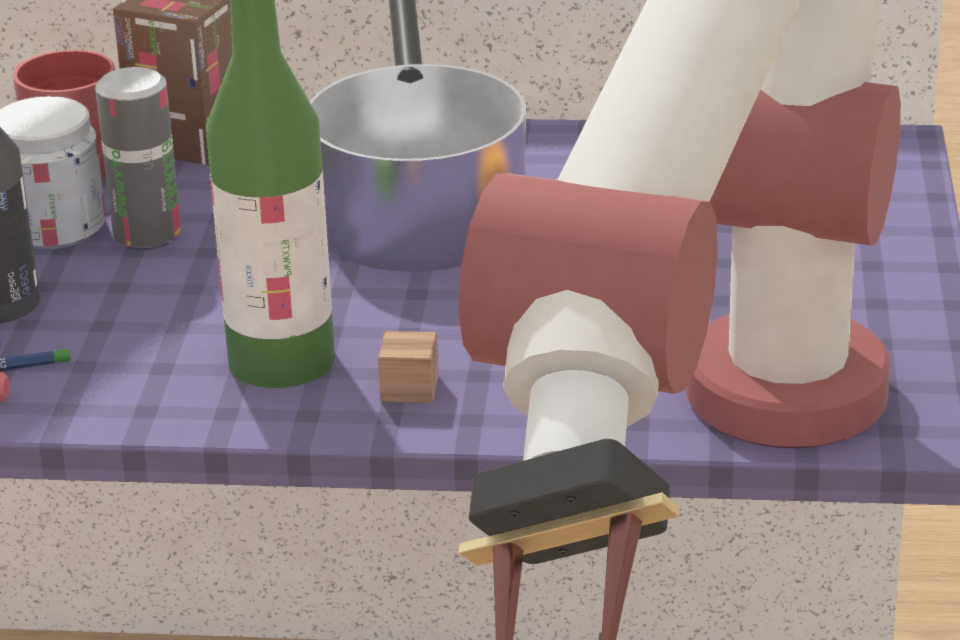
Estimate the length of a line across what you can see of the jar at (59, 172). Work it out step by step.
Physical size ≈ 11.7 cm
Edges: (39, 97), (78, 242)
Apparent size = sqrt((78 - 39)^2 + (242 - 97)^2) = 150 px
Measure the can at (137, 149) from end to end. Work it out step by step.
Physical size ≈ 14.0 cm
Edges: (128, 68), (150, 249)
Apparent size = sqrt((150 - 128)^2 + (249 - 68)^2) = 182 px
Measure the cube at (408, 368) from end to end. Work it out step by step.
Physical size ≈ 4.9 cm
Edges: (408, 332), (408, 402)
Apparent size = 402 - 332 = 70 px
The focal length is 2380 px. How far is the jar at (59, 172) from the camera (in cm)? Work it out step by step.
Distance = focal length * physical size / apparent size = 2380 * 11.7 / 150 = 185.6 cm
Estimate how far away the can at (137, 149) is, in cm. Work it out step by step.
Distance = focal length * physical size / apparent size = 2380 * 14.0 / 182 = 183.1 cm
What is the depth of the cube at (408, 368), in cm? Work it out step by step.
Distance = focal length * physical size / apparent size = 2380 * 4.9 / 70 = 166.6 cm
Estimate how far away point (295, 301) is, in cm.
163.0
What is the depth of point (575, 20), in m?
2.149
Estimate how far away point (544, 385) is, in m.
1.223
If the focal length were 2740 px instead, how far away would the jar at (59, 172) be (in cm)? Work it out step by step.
Distance = focal length * physical size / apparent size = 2740 * 11.7 / 150 = 213.7 cm
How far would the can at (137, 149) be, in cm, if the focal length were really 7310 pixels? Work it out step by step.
Distance = focal length * physical size / apparent size = 7310 * 14.0 / 182 = 562.3 cm
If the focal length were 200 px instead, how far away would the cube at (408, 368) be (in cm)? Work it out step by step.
Distance = focal length * physical size / apparent size = 200 * 4.9 / 70 = 14.0 cm
